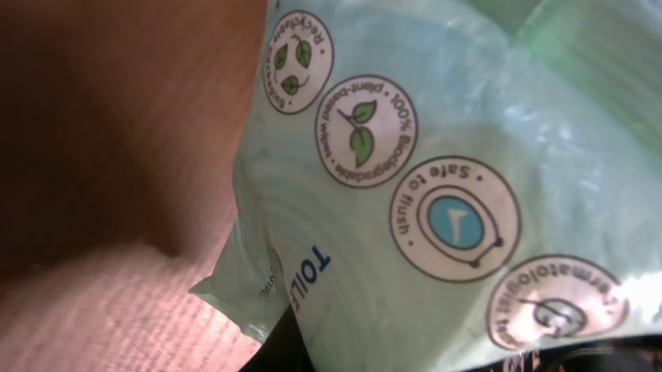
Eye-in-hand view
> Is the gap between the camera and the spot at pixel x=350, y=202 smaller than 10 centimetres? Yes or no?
Yes
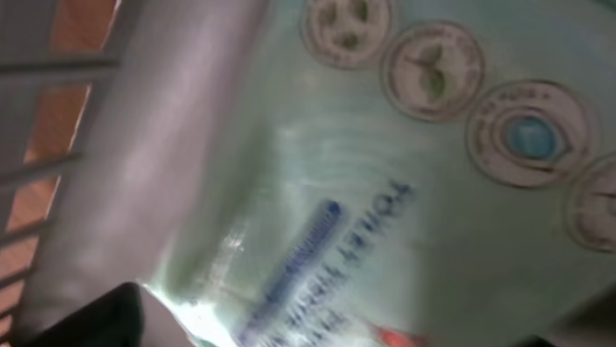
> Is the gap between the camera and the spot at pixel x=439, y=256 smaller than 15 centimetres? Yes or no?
Yes
